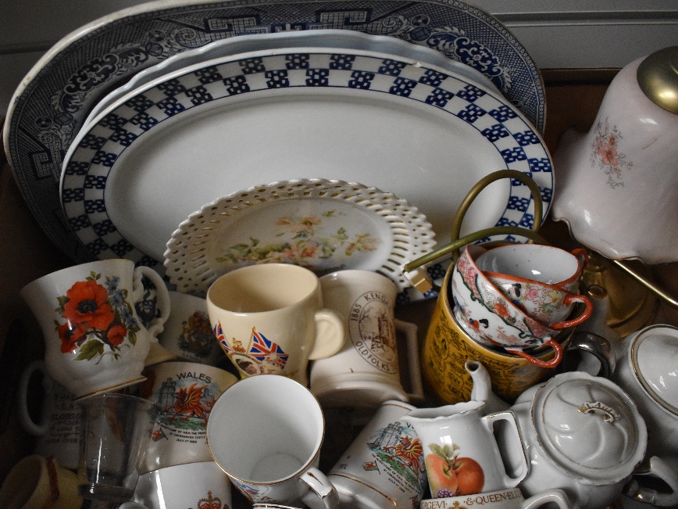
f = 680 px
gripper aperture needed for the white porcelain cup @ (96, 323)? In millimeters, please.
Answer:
99 millimeters, roughly.
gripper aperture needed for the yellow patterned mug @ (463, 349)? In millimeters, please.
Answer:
105 millimeters, roughly.
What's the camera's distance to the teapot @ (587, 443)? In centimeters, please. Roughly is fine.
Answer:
Around 45 centimeters.
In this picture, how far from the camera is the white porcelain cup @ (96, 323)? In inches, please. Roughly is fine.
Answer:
19 inches from the camera.
